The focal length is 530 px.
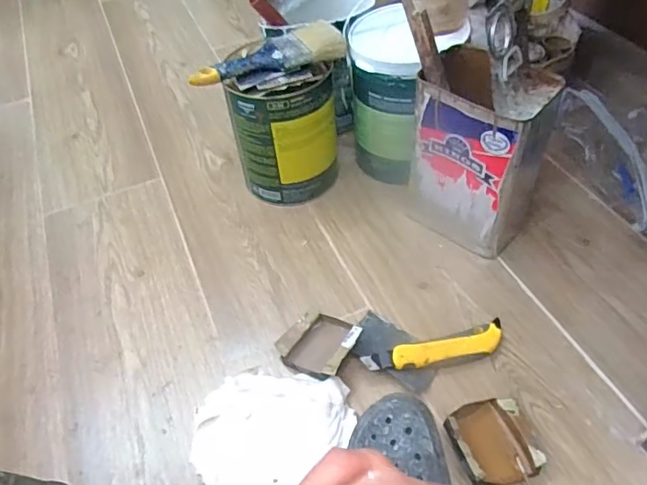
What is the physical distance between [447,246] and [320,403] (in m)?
0.305

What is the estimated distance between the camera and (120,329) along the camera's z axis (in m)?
0.716

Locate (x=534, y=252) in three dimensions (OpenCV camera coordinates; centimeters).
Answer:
(29.5, 1.4, 73.8)

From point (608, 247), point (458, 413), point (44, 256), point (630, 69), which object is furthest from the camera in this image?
point (630, 69)

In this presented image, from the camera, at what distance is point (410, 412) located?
0.527 m

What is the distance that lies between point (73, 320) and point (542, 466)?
0.616 m

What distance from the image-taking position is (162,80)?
1.123 metres

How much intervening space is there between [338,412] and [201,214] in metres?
0.405

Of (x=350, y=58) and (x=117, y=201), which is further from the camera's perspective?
(x=117, y=201)

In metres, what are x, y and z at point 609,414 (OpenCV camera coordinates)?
(0.320, 0.192, 0.590)

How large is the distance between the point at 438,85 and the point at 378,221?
23.6cm

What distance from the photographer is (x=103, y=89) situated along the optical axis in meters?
1.106

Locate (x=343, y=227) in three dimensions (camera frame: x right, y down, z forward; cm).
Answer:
(3.0, -2.4, 81.1)

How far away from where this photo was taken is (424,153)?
2.325ft

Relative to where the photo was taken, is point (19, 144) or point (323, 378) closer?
point (323, 378)

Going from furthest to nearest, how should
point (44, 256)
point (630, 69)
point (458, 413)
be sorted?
point (630, 69)
point (44, 256)
point (458, 413)

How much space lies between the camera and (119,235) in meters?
0.829

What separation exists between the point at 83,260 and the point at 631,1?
114.4 centimetres

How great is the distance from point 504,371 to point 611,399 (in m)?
0.118

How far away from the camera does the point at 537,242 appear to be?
2.456 ft

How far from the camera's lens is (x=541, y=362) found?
633 mm

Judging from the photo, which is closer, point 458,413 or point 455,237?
point 458,413

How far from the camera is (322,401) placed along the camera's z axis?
1.965ft
